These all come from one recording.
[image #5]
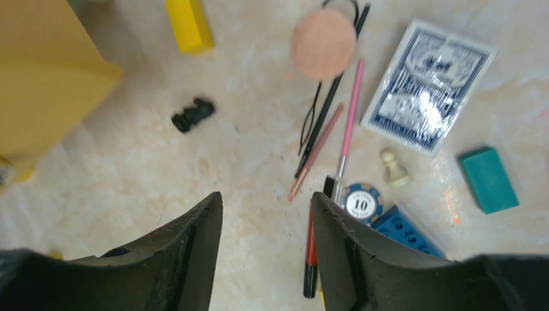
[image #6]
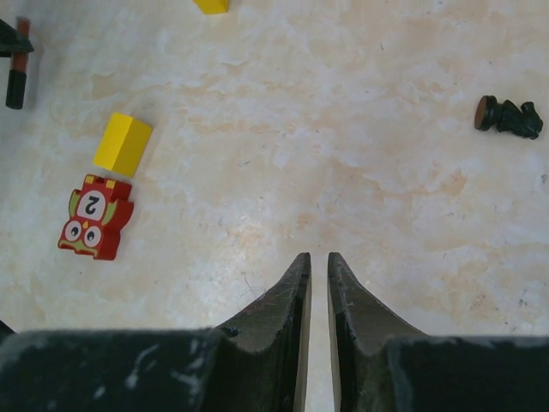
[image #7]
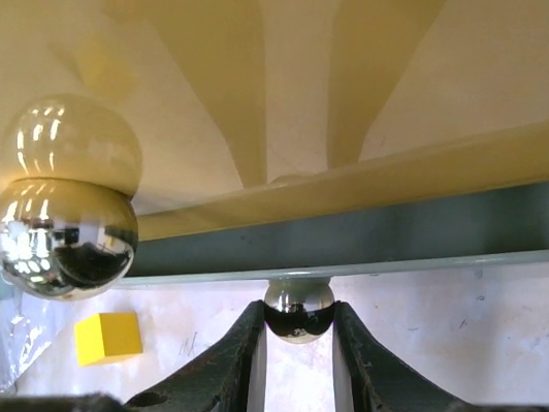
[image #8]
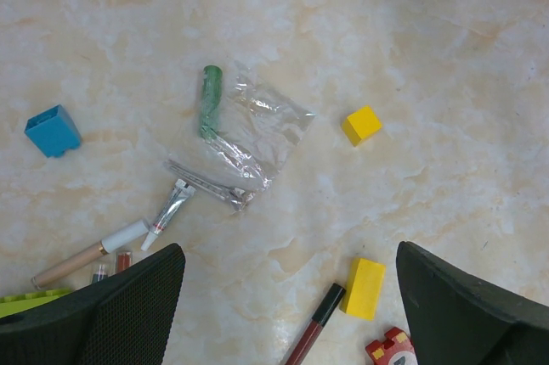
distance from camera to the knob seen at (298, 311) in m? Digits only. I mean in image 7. 0.133
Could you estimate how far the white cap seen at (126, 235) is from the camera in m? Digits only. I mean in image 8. 0.320
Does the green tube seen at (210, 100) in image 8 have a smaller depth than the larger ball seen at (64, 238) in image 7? nope
